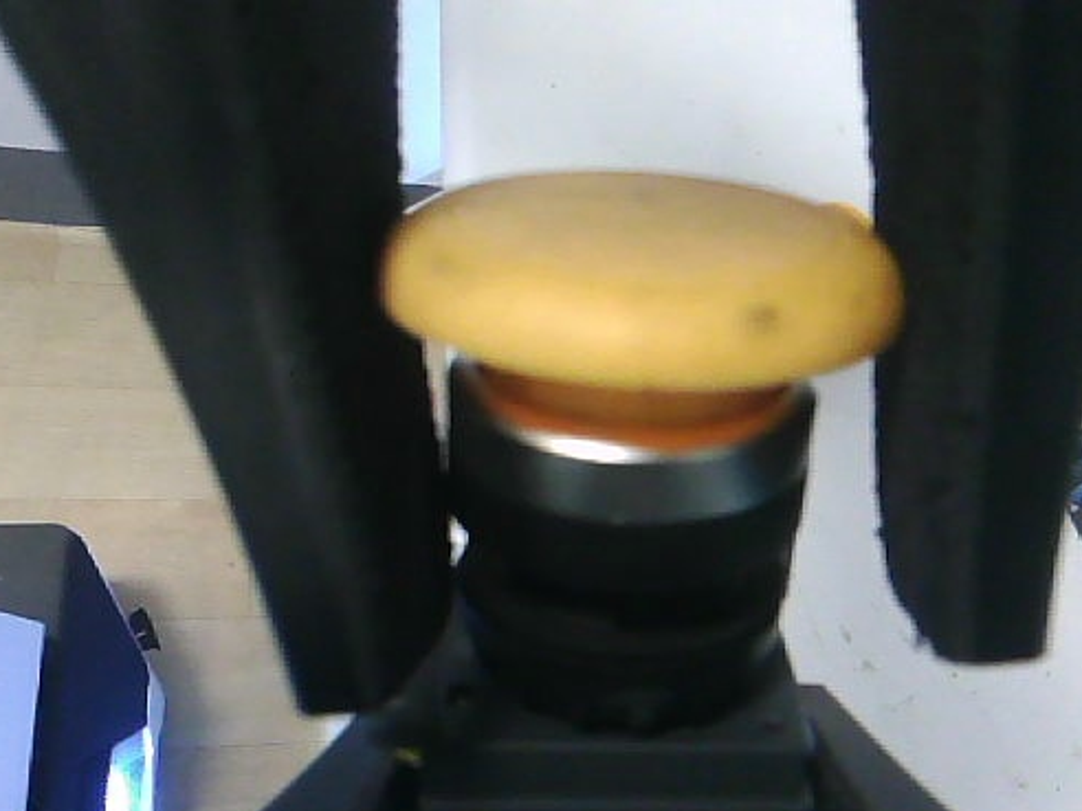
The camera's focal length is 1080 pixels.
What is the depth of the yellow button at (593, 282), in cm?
7.3
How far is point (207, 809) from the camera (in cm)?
100.1
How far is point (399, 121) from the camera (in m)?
0.074
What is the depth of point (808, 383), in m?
0.085
